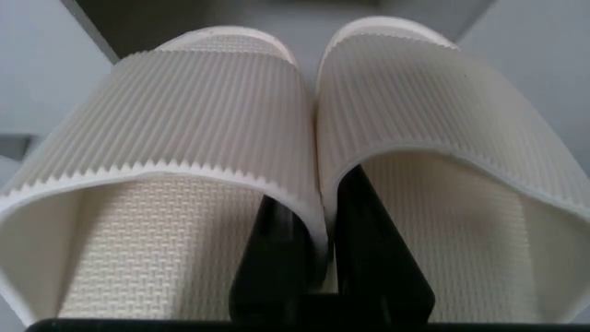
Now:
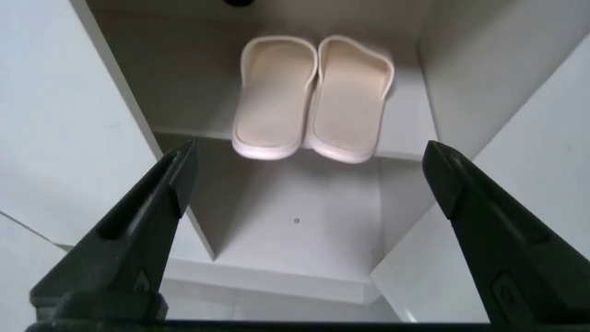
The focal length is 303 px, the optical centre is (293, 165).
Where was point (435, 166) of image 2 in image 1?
on the gripper
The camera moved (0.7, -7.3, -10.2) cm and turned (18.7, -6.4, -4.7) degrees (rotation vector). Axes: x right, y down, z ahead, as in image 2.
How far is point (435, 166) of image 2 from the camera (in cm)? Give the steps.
Match in image 1: it moves with the camera, so can't triangulate
Depth by eye ≈ 11.9 cm
